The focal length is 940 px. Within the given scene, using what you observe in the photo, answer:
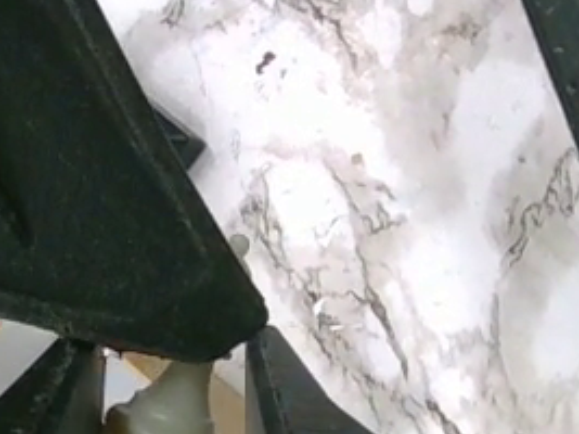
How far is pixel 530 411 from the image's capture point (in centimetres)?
30.5

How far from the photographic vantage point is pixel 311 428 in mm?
101

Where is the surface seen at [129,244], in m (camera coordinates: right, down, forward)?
(-0.022, 0.004, 0.126)

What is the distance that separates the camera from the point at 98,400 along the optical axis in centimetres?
12.9

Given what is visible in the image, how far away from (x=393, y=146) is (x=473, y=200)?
0.113ft

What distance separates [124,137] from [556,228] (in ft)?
0.708

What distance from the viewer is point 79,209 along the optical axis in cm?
12.3

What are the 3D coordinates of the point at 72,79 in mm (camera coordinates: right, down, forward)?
(-28, -18, 120)

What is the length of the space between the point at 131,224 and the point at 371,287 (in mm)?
211

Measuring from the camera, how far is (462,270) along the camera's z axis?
31.9 centimetres

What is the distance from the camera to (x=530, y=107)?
31.9 centimetres

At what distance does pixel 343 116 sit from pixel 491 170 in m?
0.056

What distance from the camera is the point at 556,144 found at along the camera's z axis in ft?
1.032

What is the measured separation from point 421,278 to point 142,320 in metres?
0.206

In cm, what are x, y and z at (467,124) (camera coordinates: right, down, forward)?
(6.0, -3.1, 32.6)

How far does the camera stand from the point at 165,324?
129 mm

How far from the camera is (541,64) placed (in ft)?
1.049

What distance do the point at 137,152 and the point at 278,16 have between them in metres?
0.243
